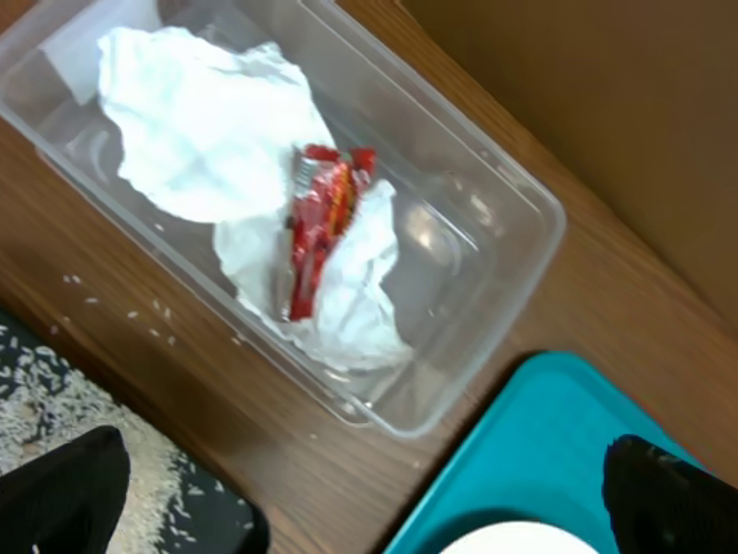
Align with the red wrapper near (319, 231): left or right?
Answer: left
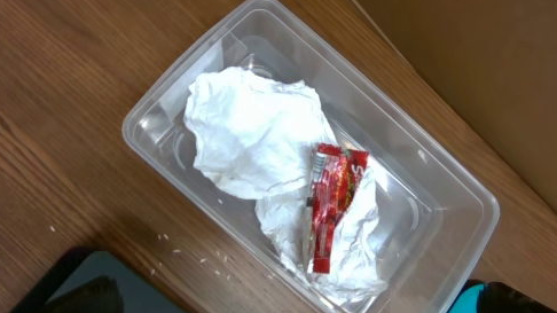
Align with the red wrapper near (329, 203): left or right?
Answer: right
